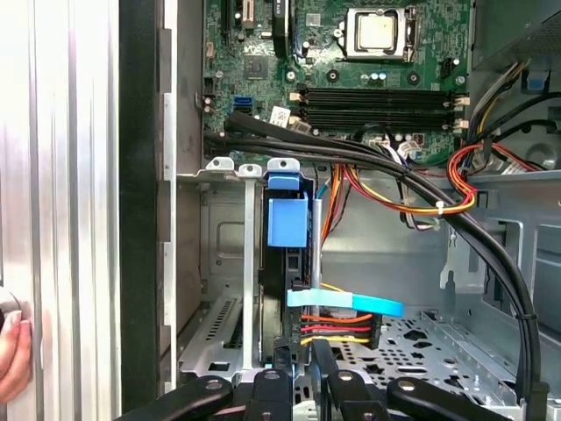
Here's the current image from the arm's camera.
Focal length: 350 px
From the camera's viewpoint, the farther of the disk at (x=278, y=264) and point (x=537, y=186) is point (x=537, y=186).
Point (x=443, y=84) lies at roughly 32.1cm from the camera.
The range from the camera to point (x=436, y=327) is 31.2cm.
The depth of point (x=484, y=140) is 28.6cm.
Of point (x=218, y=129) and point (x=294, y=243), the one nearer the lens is point (x=294, y=243).
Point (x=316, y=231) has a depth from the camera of 19.8cm.
